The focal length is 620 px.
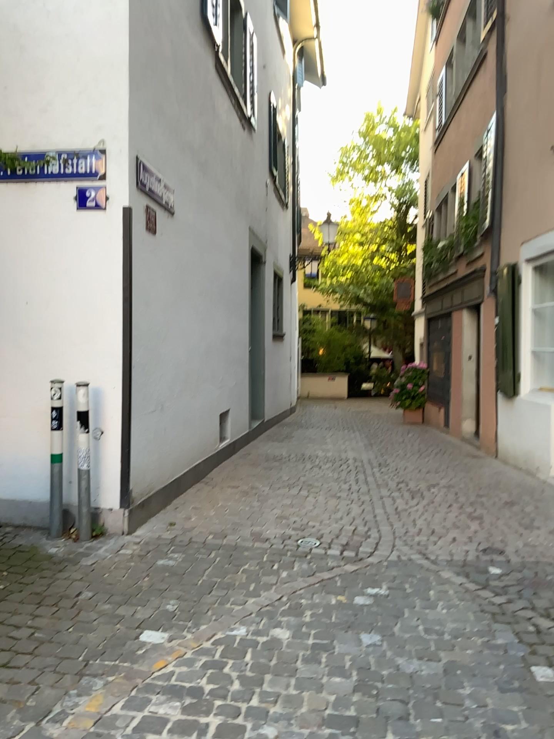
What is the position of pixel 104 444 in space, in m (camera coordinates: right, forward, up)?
(-1.14, 4.09, -0.55)

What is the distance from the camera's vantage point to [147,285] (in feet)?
14.8

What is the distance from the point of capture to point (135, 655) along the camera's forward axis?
100 inches

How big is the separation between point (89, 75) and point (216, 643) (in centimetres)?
358

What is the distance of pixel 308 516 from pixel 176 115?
11.0ft

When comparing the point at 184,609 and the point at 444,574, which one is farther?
the point at 444,574

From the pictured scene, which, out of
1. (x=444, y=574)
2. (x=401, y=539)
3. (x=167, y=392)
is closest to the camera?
(x=444, y=574)

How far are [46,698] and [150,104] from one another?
380cm

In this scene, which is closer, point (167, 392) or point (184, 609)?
point (184, 609)

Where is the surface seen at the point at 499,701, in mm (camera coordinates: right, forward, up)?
(818, 2252, -1245)

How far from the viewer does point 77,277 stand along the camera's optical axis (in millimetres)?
4125

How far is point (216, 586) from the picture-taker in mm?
3295

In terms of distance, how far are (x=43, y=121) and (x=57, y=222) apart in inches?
27.2

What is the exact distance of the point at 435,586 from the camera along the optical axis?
3.37m

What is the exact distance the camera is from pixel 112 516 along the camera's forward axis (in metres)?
4.05

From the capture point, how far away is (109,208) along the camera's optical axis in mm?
4078

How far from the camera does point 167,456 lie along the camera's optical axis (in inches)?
195

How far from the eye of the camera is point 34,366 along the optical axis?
4168 mm

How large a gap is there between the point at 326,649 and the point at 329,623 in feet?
0.84

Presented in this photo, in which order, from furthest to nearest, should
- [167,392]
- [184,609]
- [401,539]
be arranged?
[167,392]
[401,539]
[184,609]

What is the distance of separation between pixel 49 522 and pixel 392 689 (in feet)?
8.70

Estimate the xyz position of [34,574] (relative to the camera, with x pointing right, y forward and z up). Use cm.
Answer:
(-131, 335, -116)

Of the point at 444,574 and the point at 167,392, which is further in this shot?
the point at 167,392
